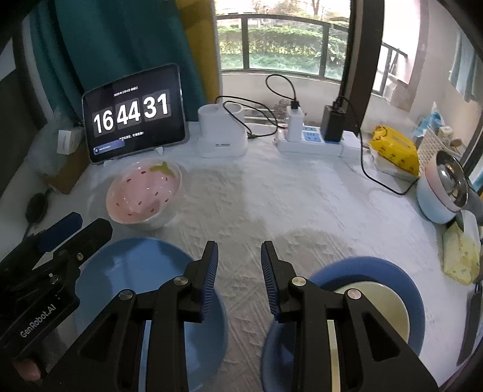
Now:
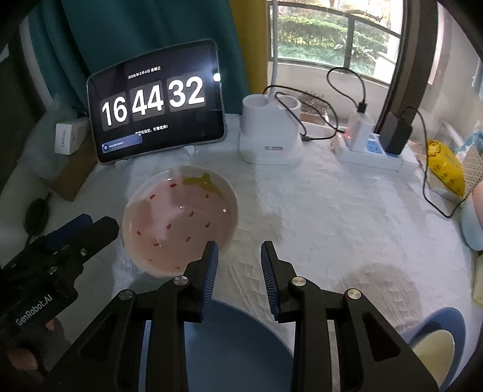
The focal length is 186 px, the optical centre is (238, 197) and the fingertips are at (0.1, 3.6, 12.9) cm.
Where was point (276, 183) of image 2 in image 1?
[221, 170]
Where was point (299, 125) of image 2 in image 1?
[243, 125]
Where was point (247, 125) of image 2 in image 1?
[202, 129]
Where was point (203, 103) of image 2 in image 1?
[169, 114]
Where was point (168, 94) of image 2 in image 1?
[143, 108]
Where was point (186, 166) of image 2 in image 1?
[152, 159]
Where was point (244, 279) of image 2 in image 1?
[189, 237]
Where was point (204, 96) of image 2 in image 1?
[170, 108]
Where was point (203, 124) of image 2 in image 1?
[169, 130]
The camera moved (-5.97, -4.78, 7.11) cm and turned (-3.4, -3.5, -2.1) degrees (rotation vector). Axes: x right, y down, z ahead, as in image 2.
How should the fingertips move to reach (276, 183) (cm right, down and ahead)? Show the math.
Same point in image 1: (221, 170)
Lens distortion: small
With the camera's turn undone = (221, 170) rotated by (3.4, 3.5, 2.1) degrees = (233, 158)
Parallax in x = 233 - 276 = -43 px
Pixels from centre = 233 - 238 = -5 px
Depth = (focal length * move right - pixels from centre * move ahead) / parallax = (186 * (-5.97) - (-5) * 7.11) / (-43) = (-1110.42 - (-35.55)) / (-43) = -1074.87 / (-43) = 25.0 cm
Right of the camera = (x - centre x) * depth / focal length = (276 - 238) * 25.0 / 186 = 5.1 cm
Down from the camera = (y - centre y) * depth / focal length = (183 - 197) * 25.0 / 186 = -1.9 cm
From the fingertips = (right, down, depth) - fingertips = (5.1, -1.9, 25.0) - (0.1, 3.6, 12.9) = (5.0, -5.5, 12.1) cm
Between the fingers? no
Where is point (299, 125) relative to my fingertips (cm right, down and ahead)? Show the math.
Same point in image 1: (243, 125)
Lens distortion: too large to triangulate
Estimated depth ≈ 26.8 cm
Right of the camera ≈ 9.6 cm
Down from the camera ≈ -11.4 cm
From the fingertips = (right, down, depth) - fingertips = (9.6, -11.4, 26.8) - (0.1, 3.6, 12.9) = (9.5, -15.0, 13.9) cm
Between the fingers? no
